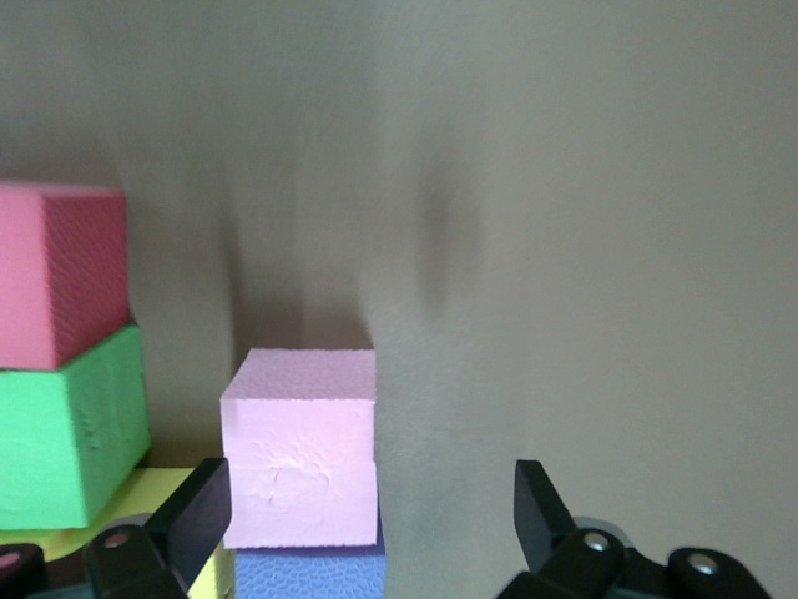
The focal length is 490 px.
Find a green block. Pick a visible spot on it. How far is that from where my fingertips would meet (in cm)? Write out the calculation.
Where the fingertips would meet: pixel (372, 487), depth: about 16.4 cm
Green block: pixel (72, 421), depth: about 17.1 cm
Ahead = object depth - fingertip depth = 17.1 - 16.4 = 0.7 cm
Right of the fingertips: about -10.7 cm
Down from the fingertips: about -2.1 cm
Straight-line distance = sqrt(ahead^2 + right^2 + down^2) = sqrt(0.7^2 + (-10.7)^2 + (-2.1)^2) = 10.9 cm
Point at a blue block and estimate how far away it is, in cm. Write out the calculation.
Location: (314, 573)
Edge pixels: (236, 566), (385, 566)
Size in pixels = 385 - 236 = 149 px
Real size: about 5.7 cm
Depth = focal length * real size / size in pixels = 490 * 5.7 / 149 = 18.7 cm
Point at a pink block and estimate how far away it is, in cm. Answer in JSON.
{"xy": [62, 231], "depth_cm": 16.5}
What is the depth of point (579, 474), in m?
0.262
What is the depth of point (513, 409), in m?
0.249
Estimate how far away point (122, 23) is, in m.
0.194
